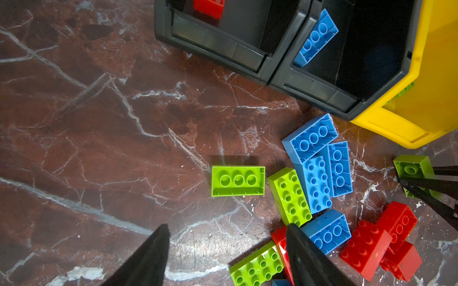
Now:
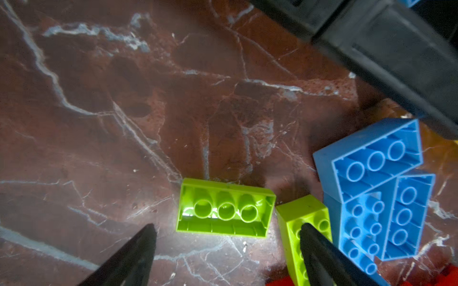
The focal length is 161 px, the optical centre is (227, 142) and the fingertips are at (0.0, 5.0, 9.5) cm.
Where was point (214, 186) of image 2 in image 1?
[229, 166]
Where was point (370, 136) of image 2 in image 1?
[307, 125]
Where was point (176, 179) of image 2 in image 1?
[206, 168]
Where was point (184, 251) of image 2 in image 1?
[215, 215]
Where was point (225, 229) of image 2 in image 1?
[239, 192]
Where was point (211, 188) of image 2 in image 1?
[228, 168]
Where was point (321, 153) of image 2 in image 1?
[285, 139]
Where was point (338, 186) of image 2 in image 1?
[296, 154]
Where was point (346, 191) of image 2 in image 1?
[302, 157]
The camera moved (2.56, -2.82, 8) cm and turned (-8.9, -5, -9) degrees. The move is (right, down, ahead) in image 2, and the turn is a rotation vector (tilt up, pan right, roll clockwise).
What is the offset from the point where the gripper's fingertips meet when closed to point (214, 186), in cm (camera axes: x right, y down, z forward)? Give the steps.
In image 1: (229, 166)
Lens distortion: small
Corrected for the turn = (229, 166) rotated by (8.9, 5, 9) degrees = (241, 142)
Shift in y = 142 - 186 = -44 px
Pixels from centre = 142 - 142 = 0 px
Depth = (focal length × move down - pixels from centre × move ahead) / shift = (161 × (-2.82) - 0 × 8) / (-44) = (-454.02 - 0) / (-44) = -454.02 / (-44) = 10.3 cm
Right of the camera ≈ -0.9 cm
Down from the camera ≈ 2.6 cm
From the fingertips = (right, down, depth) - fingertips = (-0.9, 2.6, 10.3) - (0.0, 5.0, 9.5) = (-0.9, -2.4, 0.8) cm
Is that point where the fingertips would close? no
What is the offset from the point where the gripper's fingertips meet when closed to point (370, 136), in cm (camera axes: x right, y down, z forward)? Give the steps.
In image 1: (307, 125)
Lens distortion: small
Corrected for the turn = (307, 125) rotated by (8.9, 5, 9) degrees = (331, 113)
Shift in x = 331 - 370 = -39 px
Pixels from centre = 331 - 227 = 104 px
Depth = (focal length × move right - pixels from centre × move ahead) / shift = (161 × 2.56 - 104 × 8) / (-39) = (412.16 - 832) / (-39) = -419.84 / (-39) = 10.8 cm
Right of the camera = (x - centre x) × depth / focal length = (370 - 227) × 10.8 / 161 = 9.6 cm
Down from the camera = (y - centre y) × depth / focal length = (136 - 142) × 10.8 / 161 = -0.4 cm
From the fingertips = (right, down, depth) - fingertips = (9.6, -0.4, 10.8) - (0.0, 5.0, 9.5) = (9.6, -5.4, 1.3) cm
Is that point where the fingertips would close? no
